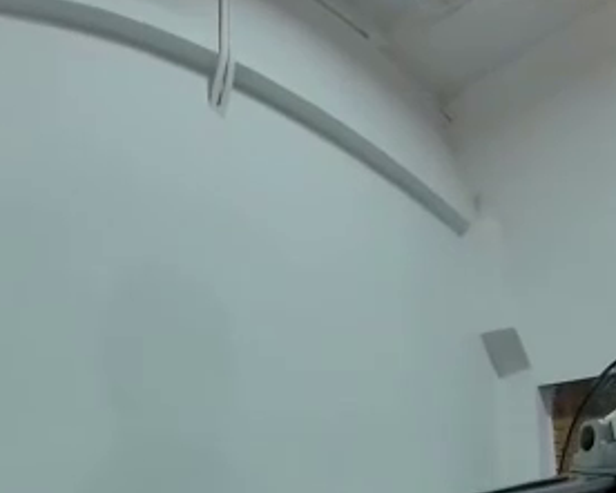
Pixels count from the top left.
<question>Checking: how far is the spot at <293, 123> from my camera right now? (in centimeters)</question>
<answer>That's 106.9 centimetres.</answer>
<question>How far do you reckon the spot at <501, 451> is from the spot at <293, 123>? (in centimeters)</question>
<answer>~145.2 centimetres</answer>
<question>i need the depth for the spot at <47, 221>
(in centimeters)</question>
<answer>45.7 centimetres or so.</answer>
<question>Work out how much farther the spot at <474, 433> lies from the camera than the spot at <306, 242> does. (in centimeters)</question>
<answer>22.9 centimetres behind.</answer>
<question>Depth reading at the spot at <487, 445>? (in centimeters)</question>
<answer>About 112.8 centimetres from the camera.</answer>
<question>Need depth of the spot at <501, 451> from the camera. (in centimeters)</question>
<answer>Depth: 119.9 centimetres.</answer>
